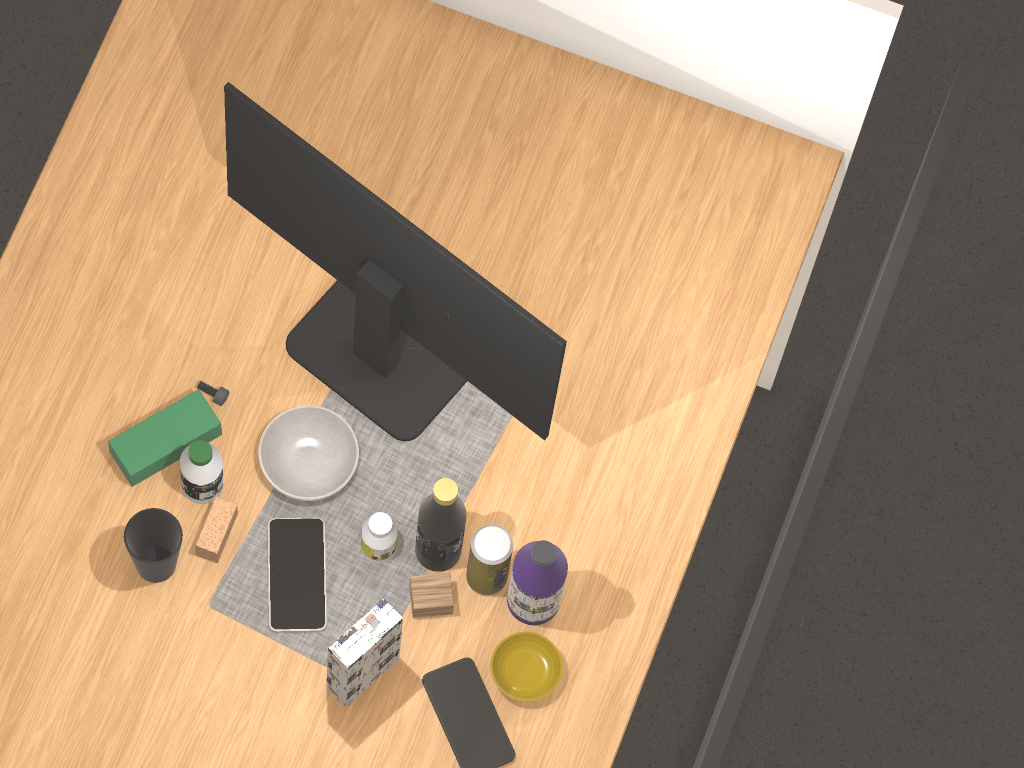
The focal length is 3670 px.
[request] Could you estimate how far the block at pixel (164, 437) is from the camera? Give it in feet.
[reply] 15.4 ft
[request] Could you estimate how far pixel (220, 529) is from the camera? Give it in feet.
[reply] 15.3 ft
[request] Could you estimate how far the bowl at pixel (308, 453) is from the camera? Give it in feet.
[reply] 15.6 ft
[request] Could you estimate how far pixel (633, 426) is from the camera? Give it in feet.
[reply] 15.7 ft
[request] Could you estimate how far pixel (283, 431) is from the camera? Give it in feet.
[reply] 15.5 ft
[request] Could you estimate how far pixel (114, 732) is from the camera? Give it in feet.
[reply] 15.1 ft
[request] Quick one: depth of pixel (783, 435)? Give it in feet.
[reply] 18.9 ft
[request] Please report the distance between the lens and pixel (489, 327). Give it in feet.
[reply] 14.6 ft
